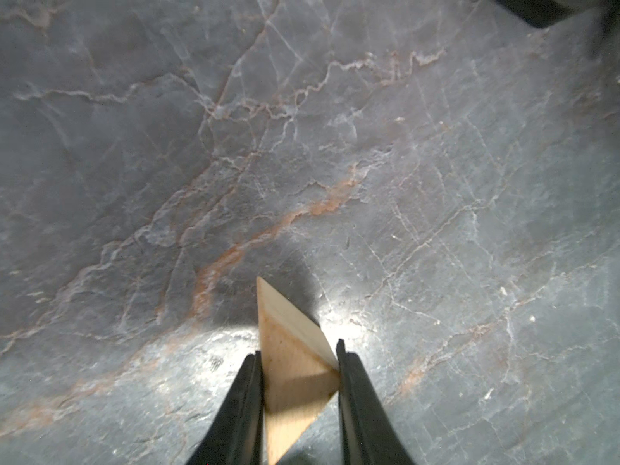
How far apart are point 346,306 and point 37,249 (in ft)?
0.391

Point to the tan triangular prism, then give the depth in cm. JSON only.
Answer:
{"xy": [286, 354], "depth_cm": 9.1}

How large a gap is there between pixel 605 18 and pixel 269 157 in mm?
167

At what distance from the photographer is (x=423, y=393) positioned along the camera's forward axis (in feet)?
0.474

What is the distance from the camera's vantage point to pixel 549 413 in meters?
0.175

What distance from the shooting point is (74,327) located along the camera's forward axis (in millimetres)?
93

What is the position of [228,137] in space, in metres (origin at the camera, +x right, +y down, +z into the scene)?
(-0.030, -0.033, 0.094)

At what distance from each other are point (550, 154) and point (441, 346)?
4.12 inches

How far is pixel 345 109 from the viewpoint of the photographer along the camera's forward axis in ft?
0.336

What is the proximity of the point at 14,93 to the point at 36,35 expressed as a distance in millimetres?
18

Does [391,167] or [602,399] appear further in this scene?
[602,399]

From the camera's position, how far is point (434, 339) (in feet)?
0.455

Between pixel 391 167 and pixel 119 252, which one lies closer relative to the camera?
pixel 119 252

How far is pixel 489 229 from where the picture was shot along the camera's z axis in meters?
0.133

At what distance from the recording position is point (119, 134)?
0.278 feet

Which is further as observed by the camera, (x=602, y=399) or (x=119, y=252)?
(x=602, y=399)

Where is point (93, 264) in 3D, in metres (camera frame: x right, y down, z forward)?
(-0.079, 0.011, 0.091)

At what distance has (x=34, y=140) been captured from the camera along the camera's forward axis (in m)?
0.079
